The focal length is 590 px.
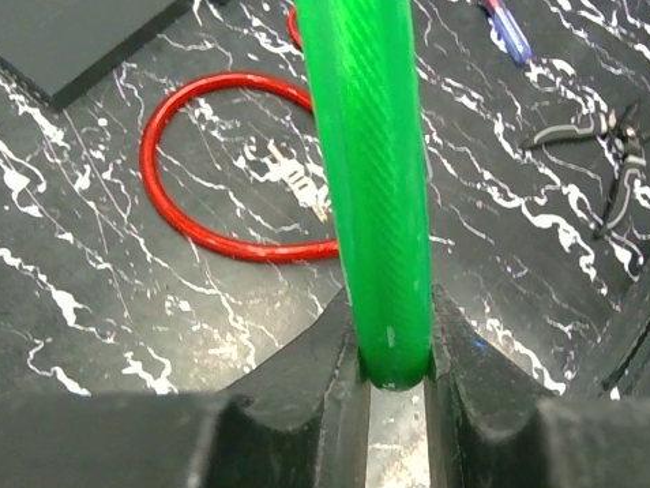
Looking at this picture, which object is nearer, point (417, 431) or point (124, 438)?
point (124, 438)

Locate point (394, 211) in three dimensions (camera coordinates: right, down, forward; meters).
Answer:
(0.009, -0.004, 0.073)

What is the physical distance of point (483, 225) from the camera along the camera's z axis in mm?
533

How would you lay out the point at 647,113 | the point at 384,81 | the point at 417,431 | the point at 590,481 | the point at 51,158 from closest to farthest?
the point at 590,481 < the point at 384,81 < the point at 417,431 < the point at 51,158 < the point at 647,113

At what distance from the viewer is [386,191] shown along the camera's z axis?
0.07 meters

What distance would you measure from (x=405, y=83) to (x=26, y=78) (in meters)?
0.51

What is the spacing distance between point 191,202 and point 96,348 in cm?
13.3

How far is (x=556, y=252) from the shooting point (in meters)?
0.53

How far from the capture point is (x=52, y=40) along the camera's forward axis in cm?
50.9

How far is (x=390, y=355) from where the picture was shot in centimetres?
9.5

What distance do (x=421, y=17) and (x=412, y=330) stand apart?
568 mm

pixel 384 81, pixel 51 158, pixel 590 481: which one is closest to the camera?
pixel 590 481

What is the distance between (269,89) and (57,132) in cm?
17.7

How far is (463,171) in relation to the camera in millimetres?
548

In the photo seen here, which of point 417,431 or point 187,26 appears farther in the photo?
point 187,26

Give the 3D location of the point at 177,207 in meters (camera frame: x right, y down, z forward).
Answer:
(-0.118, -0.030, 0.504)

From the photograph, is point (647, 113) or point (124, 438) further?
point (647, 113)

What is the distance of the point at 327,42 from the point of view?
63 mm

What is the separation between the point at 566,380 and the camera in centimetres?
49.9

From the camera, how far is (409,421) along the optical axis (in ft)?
1.55

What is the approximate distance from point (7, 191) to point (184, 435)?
1.698 ft

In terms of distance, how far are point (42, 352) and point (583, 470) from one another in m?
0.48

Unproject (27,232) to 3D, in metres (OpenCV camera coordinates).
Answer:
(-0.224, -0.010, 0.484)
